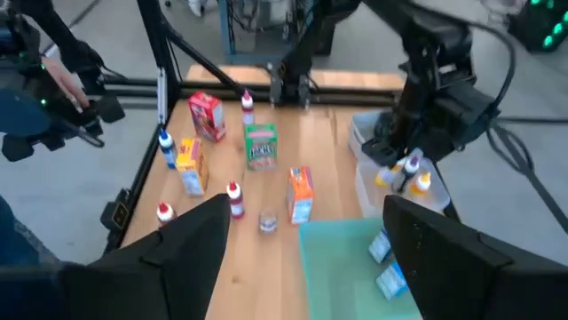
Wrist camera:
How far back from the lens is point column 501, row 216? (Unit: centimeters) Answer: Roughly 163.7 cm.
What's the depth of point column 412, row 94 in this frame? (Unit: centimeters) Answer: Roughly 44.6 cm.
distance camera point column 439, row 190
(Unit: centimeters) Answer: Roughly 64.7 cm.
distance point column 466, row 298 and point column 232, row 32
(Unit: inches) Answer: Roughly 92.9 in.
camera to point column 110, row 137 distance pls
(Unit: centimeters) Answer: Roughly 191.5 cm.
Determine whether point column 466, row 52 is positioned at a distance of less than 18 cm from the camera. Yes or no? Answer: No.
